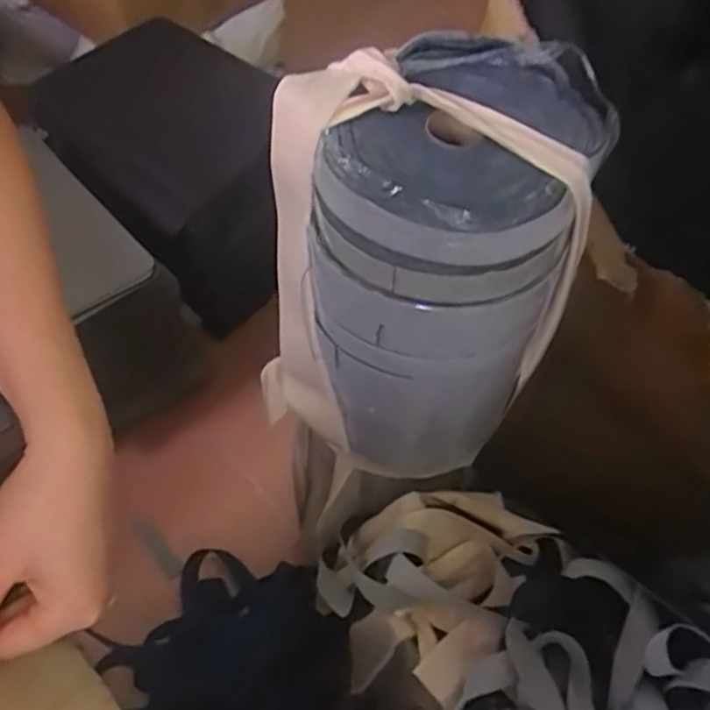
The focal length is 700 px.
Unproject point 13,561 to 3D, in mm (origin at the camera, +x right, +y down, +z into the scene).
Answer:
(-170, 103, 348)

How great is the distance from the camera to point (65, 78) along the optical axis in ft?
4.54

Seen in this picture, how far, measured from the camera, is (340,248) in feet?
1.45

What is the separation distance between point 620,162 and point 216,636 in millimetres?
762

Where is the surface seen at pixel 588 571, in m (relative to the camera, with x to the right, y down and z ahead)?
(0.198, 0.183, 0.591)

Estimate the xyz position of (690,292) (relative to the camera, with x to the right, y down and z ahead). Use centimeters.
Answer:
(23.6, -4.4, 49.2)

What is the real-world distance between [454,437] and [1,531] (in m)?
0.37

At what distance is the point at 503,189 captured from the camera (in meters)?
0.42

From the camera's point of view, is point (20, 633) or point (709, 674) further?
point (709, 674)

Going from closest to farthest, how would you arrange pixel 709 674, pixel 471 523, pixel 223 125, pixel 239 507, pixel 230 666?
pixel 709 674
pixel 471 523
pixel 230 666
pixel 239 507
pixel 223 125

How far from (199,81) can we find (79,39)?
0.37m

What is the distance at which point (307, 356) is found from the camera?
544mm

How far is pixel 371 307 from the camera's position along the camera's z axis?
1.485 feet

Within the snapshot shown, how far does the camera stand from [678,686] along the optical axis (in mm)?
545

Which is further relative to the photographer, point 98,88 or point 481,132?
point 98,88

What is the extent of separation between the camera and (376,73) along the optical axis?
445 millimetres

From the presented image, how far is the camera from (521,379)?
584 millimetres

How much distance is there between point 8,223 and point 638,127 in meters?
0.52

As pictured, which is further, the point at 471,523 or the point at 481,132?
the point at 471,523

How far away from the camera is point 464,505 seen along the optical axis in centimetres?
68.0

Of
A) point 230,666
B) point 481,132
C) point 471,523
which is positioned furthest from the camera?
point 230,666

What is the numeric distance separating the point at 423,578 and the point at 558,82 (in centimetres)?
40.3

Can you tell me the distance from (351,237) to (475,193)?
80mm
